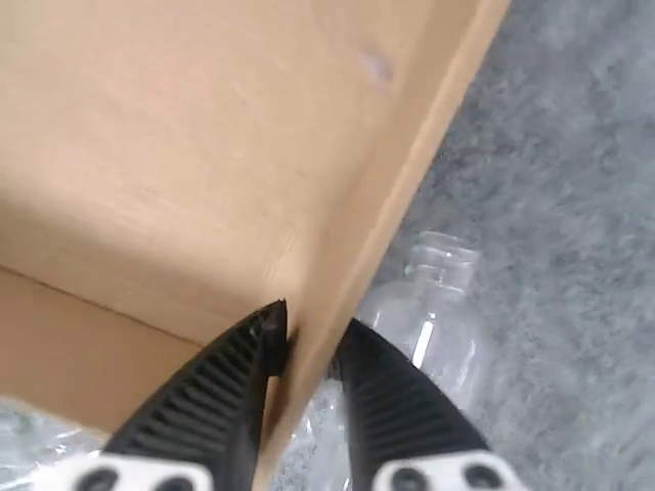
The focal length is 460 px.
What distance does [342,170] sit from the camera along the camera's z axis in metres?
0.15

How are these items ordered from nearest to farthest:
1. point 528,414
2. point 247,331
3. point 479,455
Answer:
point 479,455 → point 247,331 → point 528,414

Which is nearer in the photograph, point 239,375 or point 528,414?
point 239,375

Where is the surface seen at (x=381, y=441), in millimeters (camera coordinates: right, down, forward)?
(8, 36, 87)

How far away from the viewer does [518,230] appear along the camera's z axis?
0.15m

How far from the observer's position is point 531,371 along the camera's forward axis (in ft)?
0.54

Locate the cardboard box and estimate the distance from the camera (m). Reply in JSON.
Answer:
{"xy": [155, 154], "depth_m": 0.148}

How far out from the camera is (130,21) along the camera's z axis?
145 mm

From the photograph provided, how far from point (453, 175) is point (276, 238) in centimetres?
6.1

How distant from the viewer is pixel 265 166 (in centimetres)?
15.3

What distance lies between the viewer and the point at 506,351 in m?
0.16

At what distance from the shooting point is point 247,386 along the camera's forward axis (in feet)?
0.33

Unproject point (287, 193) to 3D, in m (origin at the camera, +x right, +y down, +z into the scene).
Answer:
(-0.016, -0.018, 0.153)

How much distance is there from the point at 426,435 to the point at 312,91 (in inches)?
4.22

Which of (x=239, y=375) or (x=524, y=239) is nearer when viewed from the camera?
(x=239, y=375)

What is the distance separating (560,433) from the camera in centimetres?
17.0

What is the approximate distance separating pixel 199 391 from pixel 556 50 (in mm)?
138
